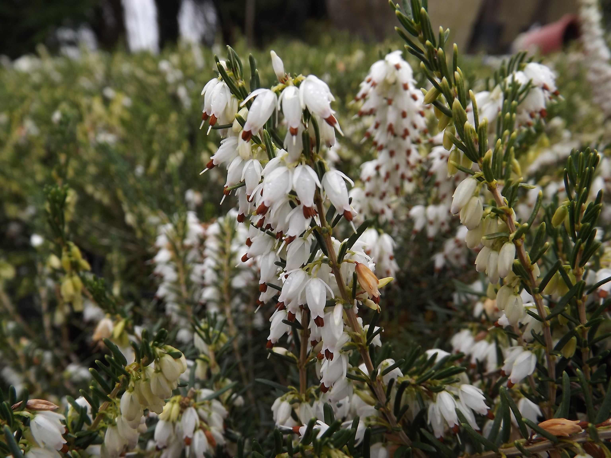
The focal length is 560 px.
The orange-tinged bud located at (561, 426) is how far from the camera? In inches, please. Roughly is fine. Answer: 3 in.
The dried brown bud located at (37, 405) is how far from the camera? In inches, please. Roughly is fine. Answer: 3 in.
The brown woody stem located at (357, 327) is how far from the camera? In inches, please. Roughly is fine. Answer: 3 in.
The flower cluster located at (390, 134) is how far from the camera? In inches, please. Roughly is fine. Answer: 4 in.
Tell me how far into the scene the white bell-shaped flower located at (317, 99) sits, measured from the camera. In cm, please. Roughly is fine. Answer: 6 cm.
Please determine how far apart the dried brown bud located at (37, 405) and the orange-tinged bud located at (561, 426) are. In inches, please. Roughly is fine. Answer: 3 in.
